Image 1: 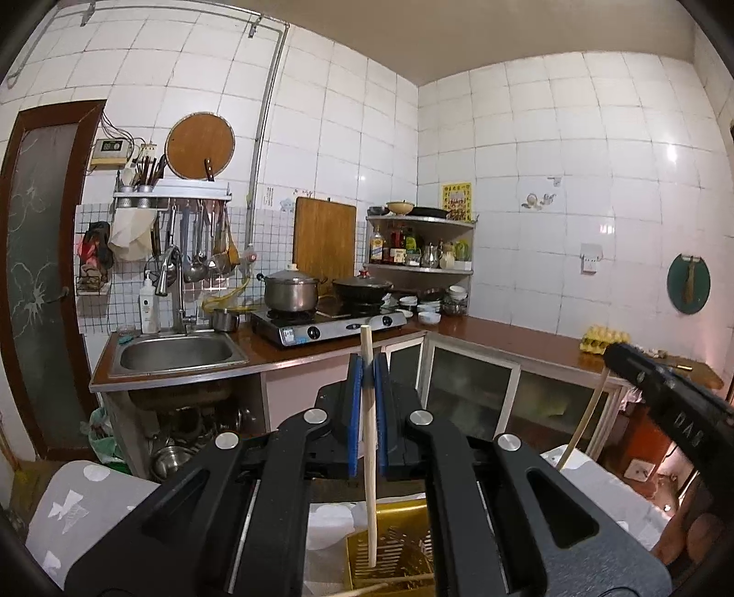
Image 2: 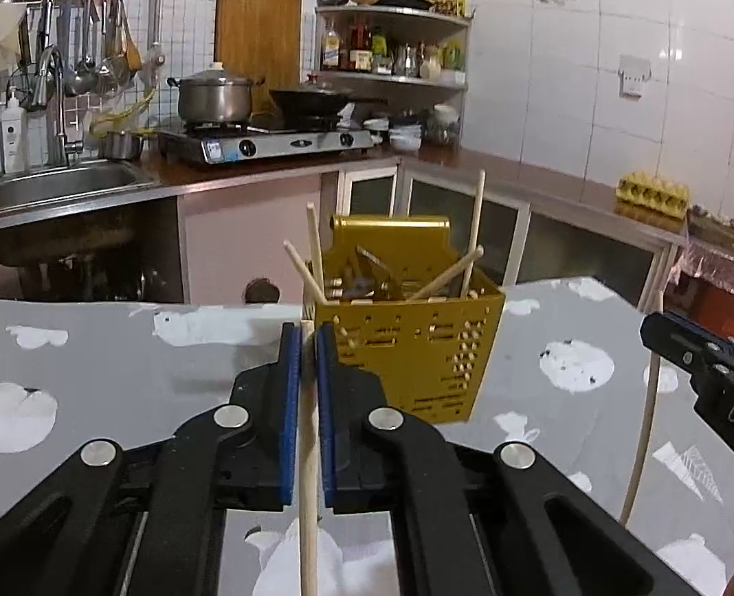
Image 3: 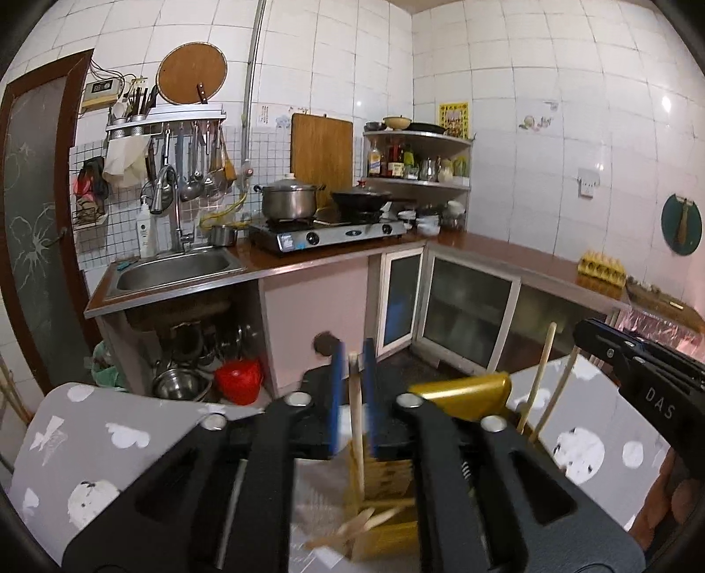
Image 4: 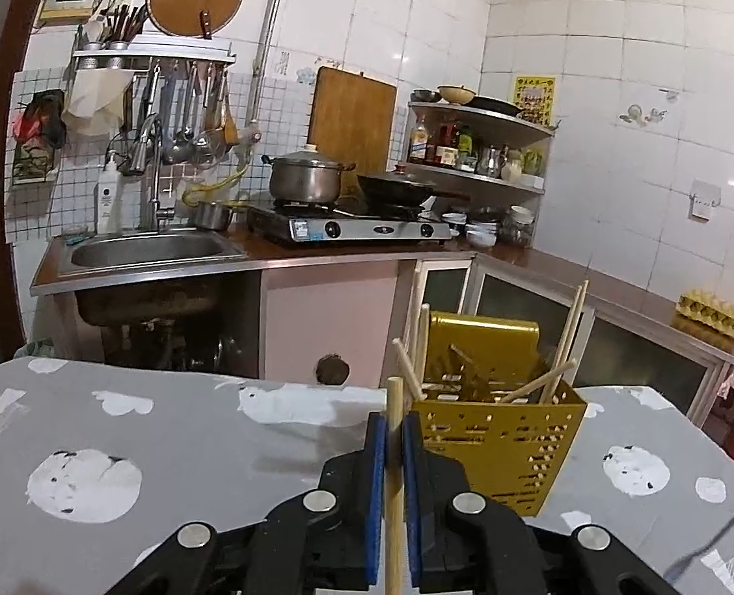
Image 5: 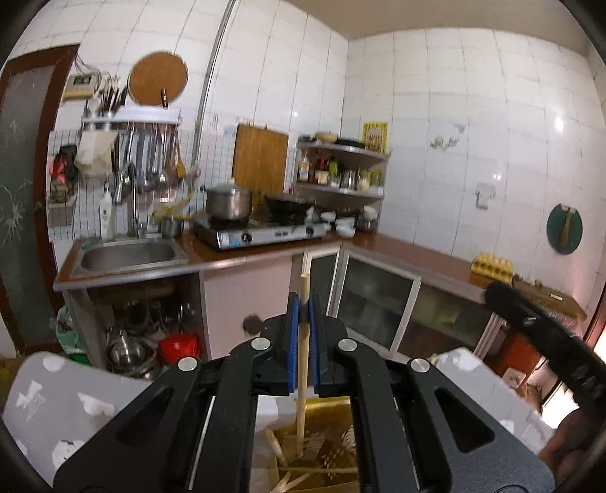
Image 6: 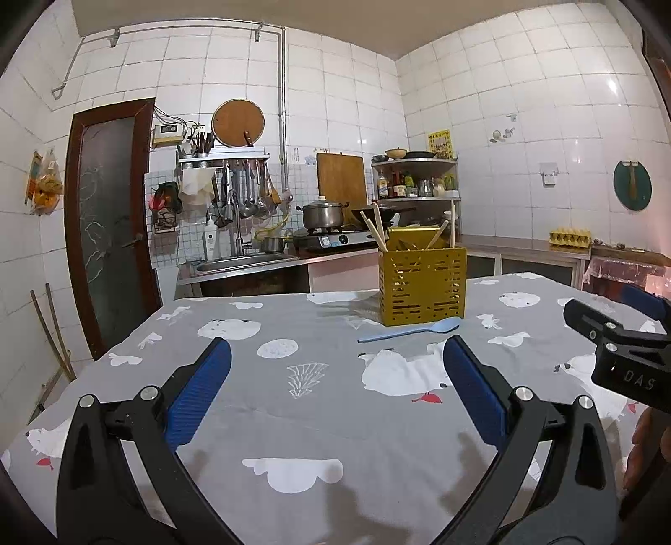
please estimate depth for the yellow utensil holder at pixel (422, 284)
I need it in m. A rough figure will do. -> 0.42
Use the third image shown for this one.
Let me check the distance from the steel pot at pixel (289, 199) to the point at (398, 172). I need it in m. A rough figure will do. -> 0.88
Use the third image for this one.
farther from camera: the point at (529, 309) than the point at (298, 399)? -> Yes
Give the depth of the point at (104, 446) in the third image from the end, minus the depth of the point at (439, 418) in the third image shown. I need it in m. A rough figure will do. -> 0.24
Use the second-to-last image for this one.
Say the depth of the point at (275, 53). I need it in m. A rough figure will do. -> 1.33
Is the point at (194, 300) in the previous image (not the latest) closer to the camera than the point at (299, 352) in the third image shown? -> Yes
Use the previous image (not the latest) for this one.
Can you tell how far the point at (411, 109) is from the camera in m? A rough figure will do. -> 1.52
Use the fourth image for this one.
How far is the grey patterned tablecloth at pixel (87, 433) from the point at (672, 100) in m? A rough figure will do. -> 2.17
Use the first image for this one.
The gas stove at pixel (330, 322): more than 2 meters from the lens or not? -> No
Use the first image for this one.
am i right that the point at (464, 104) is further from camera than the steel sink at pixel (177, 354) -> Yes
